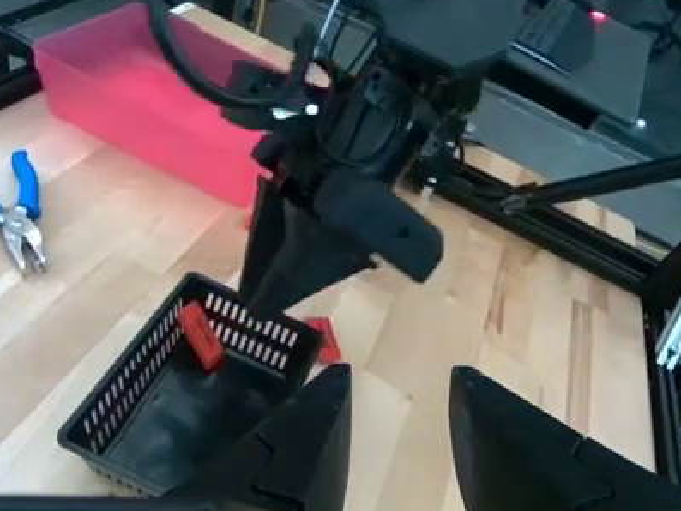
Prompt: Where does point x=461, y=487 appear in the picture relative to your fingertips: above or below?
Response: below

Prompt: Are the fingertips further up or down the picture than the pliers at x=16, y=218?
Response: down

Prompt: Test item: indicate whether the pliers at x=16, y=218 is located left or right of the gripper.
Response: left

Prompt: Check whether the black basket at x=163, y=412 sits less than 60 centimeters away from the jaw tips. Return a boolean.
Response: true

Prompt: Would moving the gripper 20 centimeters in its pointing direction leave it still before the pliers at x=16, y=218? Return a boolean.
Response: true

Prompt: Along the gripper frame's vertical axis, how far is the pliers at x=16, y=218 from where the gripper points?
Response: 4.1 centimeters down

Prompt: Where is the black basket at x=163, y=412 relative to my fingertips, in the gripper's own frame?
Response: 14.1 centimeters to the left; 15.9 centimeters down; 24.3 centimeters forward

